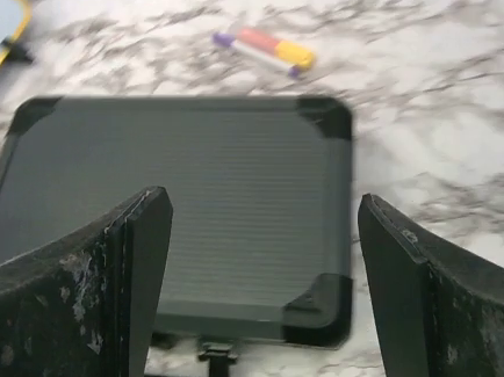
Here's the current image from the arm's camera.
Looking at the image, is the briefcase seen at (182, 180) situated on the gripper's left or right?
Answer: Left.
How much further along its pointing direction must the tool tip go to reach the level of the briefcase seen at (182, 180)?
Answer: 14.8 centimetres.
